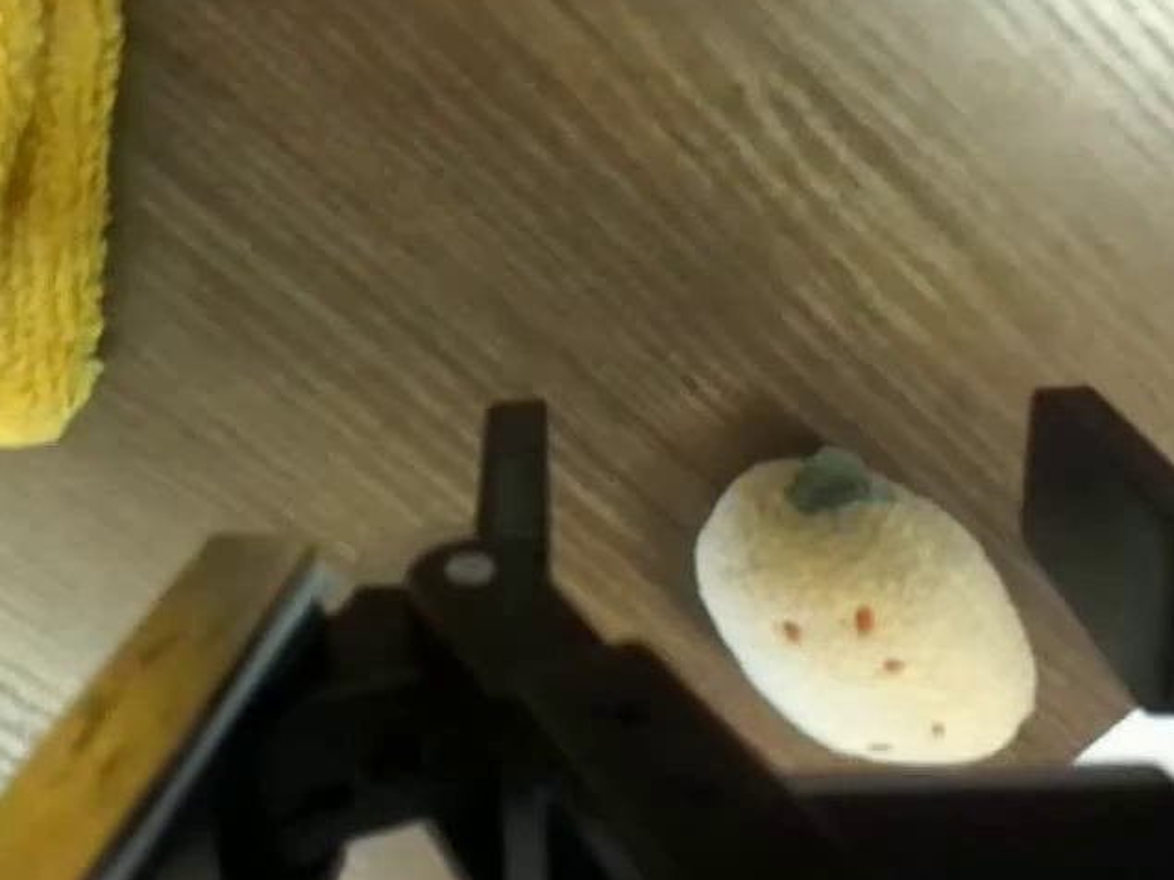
estimated width of the cream-coloured potato = 1.5 in
real length of the cream-coloured potato = 2.3 in
the cream-coloured potato depth from viewpoint = 7.8 in
